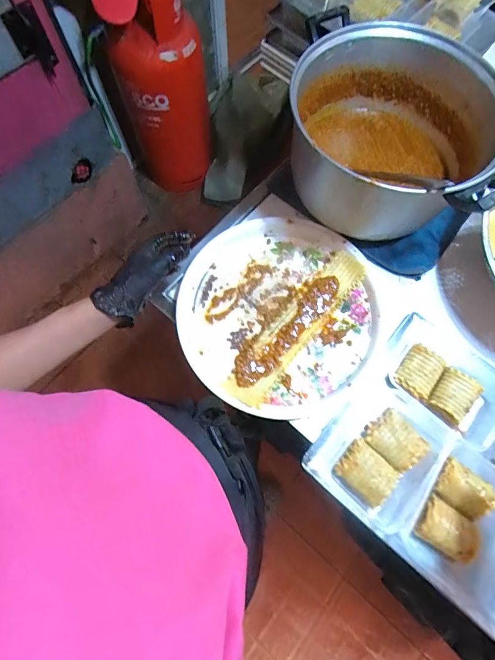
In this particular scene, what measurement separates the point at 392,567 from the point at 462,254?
3.555 ft

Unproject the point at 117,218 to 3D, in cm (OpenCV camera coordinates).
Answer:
(-52.1, -45.7, 147.2)

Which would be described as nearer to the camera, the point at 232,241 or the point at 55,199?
the point at 232,241

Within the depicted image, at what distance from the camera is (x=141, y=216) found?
5.026 ft

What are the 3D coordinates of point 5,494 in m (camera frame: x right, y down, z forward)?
(-0.130, 0.087, 0.214)

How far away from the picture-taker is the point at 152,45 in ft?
3.69

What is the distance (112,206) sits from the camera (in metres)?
1.42

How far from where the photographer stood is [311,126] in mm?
706

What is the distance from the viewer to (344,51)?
584mm

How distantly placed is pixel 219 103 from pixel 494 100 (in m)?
1.51

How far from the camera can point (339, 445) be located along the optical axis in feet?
1.97

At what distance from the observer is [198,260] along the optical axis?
2.194 feet

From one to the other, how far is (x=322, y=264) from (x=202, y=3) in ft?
4.64

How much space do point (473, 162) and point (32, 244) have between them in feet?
4.43

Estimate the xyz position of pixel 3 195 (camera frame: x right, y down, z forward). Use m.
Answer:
(-0.760, -0.425, 1.148)

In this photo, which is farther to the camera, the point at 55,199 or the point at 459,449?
the point at 55,199

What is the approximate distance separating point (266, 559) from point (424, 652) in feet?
1.86

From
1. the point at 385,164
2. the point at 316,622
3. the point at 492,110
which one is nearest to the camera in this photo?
the point at 492,110

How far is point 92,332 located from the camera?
0.48 m

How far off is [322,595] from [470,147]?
4.397 ft

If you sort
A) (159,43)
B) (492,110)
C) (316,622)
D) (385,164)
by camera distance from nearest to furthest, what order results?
(492,110)
(385,164)
(159,43)
(316,622)

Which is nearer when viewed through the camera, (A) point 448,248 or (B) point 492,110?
(B) point 492,110

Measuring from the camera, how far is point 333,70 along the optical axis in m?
0.61
